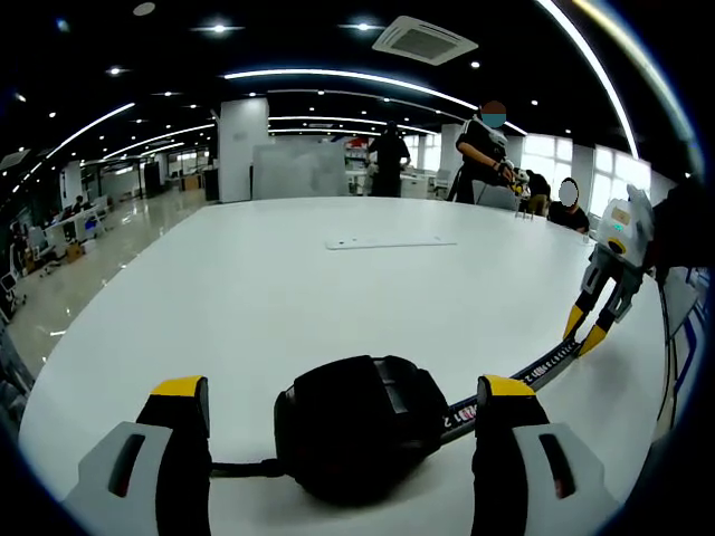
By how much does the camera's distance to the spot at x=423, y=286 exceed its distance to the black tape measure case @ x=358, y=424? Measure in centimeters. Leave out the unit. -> 26.0
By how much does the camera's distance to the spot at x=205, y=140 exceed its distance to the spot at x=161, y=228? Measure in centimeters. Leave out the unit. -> 120.8
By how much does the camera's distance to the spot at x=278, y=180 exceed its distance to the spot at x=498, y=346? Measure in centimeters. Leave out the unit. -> 77.3
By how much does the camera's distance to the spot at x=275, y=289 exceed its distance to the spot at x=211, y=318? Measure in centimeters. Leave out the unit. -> 6.6
